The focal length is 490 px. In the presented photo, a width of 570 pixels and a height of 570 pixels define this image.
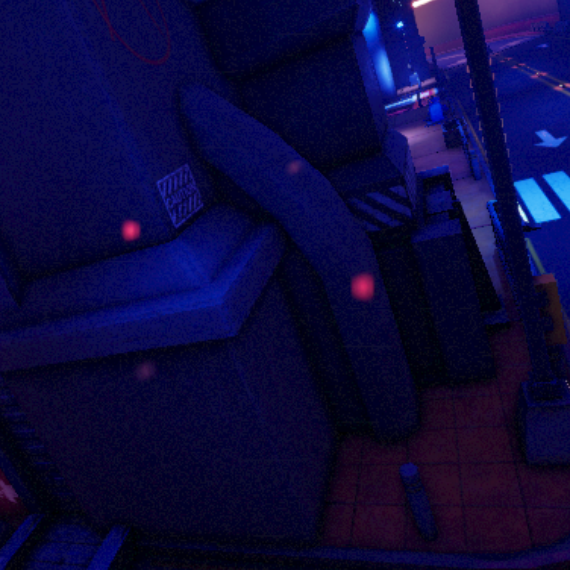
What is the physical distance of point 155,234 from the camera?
560 centimetres

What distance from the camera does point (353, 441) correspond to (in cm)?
832

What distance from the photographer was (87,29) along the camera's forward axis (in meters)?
4.73

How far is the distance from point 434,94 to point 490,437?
38.5 metres

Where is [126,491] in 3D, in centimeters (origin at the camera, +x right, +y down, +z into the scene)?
(-246, 314, 738)

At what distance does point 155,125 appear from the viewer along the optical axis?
565 centimetres

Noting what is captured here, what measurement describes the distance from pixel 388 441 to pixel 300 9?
22.3 ft

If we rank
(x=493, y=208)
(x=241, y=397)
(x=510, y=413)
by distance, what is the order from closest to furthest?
1. (x=241, y=397)
2. (x=510, y=413)
3. (x=493, y=208)

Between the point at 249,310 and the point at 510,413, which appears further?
the point at 510,413

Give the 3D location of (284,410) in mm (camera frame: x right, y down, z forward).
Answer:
(-56, 1643, 6621)

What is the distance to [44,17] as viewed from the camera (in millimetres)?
4653

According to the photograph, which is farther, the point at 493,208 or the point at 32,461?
the point at 493,208

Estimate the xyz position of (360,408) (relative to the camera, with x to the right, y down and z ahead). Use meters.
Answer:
(1.16, 1.98, 8.26)

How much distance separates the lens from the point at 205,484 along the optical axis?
22.3 feet

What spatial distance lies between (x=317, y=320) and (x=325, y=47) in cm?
432

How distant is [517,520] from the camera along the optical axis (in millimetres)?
6393

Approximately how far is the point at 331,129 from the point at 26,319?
5.61m

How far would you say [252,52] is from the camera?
24.6 feet

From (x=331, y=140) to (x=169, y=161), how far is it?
11.3ft

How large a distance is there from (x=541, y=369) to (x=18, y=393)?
7.24 metres

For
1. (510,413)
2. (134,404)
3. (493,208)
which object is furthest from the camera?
(493,208)

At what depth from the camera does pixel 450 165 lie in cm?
2038
